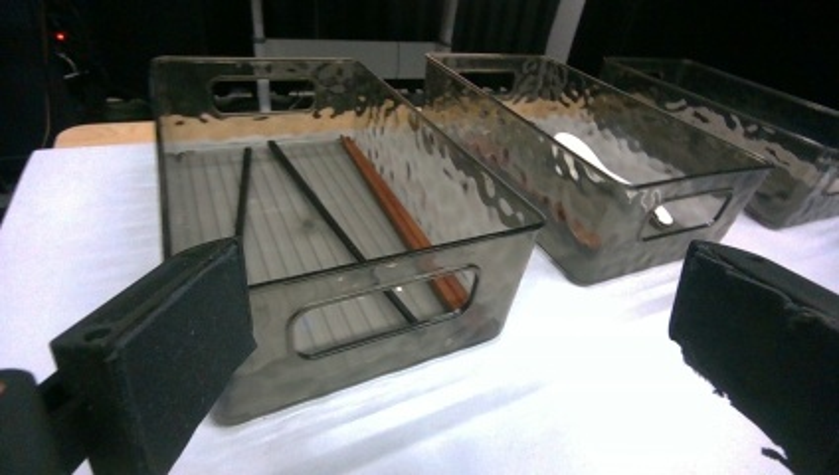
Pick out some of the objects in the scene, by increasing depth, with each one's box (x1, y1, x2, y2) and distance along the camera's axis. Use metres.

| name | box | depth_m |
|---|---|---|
| transparent gray plastic bin | [423, 53, 770, 285] | 0.238 |
| brown chopstick | [340, 137, 469, 311] | 0.252 |
| transparent gray plastic bin | [152, 57, 544, 424] | 0.290 |
| black chopstick | [233, 146, 253, 239] | 0.320 |
| transparent gray plastic bin | [600, 57, 839, 228] | 0.367 |
| black chopstick | [267, 141, 418, 323] | 0.376 |
| white spoon | [554, 133, 675, 228] | 0.421 |

